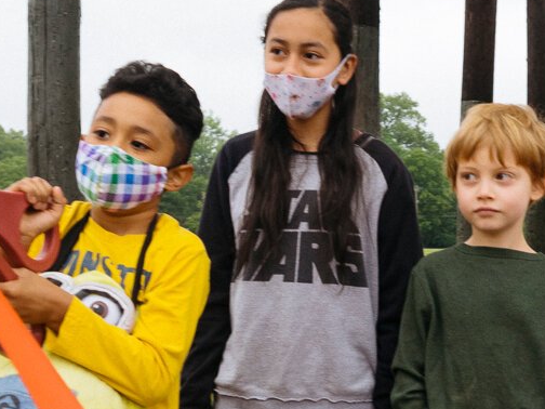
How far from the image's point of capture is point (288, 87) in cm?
221

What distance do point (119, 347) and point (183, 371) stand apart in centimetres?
71

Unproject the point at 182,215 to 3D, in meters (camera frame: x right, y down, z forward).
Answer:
(-2.27, 0.29, 23.11)

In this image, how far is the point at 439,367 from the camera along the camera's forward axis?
6.80 ft

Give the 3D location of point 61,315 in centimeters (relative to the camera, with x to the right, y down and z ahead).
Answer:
(-35, 18, 151)

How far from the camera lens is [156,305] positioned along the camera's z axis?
1718mm

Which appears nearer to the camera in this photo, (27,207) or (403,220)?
(27,207)

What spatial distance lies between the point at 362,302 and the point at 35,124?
215cm

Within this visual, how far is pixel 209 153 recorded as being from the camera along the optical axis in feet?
141

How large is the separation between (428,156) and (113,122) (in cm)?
5807

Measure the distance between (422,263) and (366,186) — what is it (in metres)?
0.23

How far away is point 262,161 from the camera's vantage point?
7.44ft

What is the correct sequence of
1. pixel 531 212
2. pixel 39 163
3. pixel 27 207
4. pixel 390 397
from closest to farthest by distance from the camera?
pixel 27 207 < pixel 390 397 < pixel 39 163 < pixel 531 212

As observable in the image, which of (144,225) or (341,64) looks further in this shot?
(341,64)

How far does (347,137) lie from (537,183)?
1.49ft

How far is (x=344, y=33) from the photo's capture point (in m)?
2.30

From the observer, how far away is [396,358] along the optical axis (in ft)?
6.91

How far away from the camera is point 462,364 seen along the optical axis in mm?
2050

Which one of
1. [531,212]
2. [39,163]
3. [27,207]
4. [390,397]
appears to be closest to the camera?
[27,207]

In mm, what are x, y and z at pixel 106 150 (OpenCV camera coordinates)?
(-326, -105, 1799)

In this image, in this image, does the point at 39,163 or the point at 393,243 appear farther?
the point at 39,163

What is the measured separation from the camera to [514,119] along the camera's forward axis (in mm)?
2168

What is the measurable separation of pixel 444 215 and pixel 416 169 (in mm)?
10435
